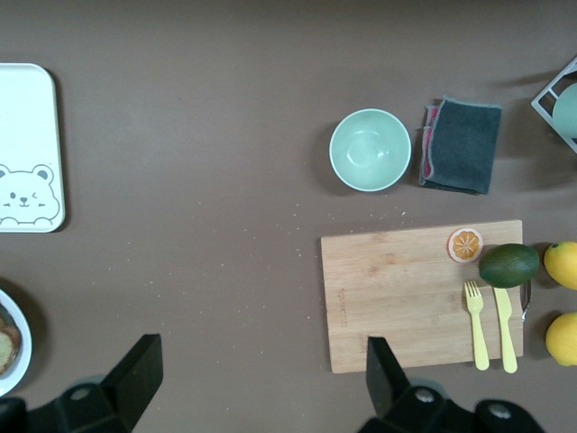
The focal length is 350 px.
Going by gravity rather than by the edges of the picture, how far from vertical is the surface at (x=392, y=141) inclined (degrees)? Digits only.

39

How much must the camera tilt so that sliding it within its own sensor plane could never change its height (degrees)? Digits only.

7

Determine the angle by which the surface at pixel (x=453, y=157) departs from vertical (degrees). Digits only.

75

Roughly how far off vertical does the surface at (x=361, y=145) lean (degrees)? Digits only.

79

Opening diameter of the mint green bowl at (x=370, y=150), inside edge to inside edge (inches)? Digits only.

4

